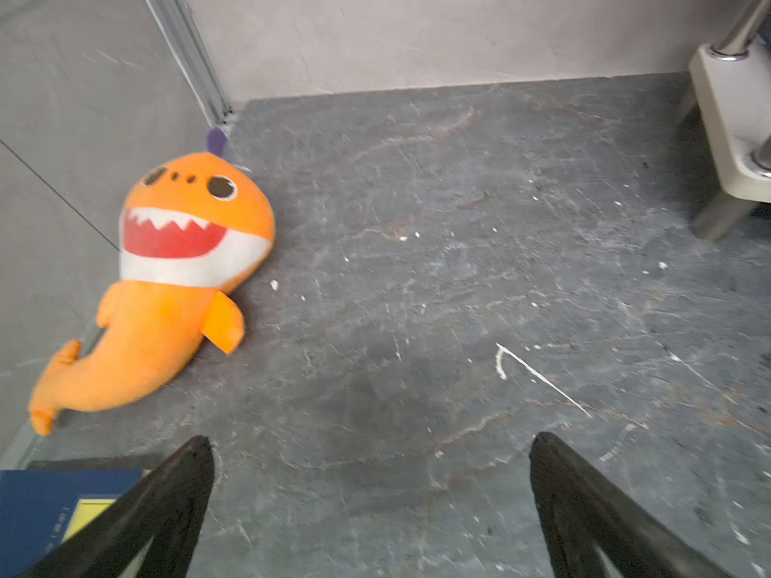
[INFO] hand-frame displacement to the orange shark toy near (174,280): 14.2 centimeters to the left, 2.2 centimeters down, 15.0 centimeters forward.
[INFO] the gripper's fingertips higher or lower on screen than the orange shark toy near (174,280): Lower.
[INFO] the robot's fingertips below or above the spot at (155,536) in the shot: Above.
